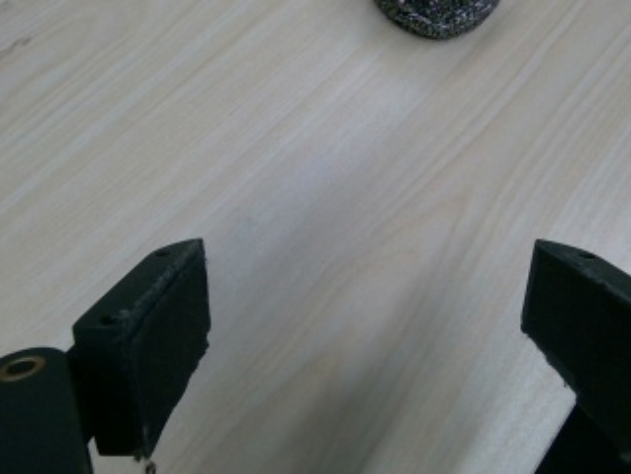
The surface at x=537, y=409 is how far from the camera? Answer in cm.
13.3 centimetres
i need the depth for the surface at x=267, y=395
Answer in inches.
5.5 inches
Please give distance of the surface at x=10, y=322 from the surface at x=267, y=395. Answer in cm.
9.3 centimetres
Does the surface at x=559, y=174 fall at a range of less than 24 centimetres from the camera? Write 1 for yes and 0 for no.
1
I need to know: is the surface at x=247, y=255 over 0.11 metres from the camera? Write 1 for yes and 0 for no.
1
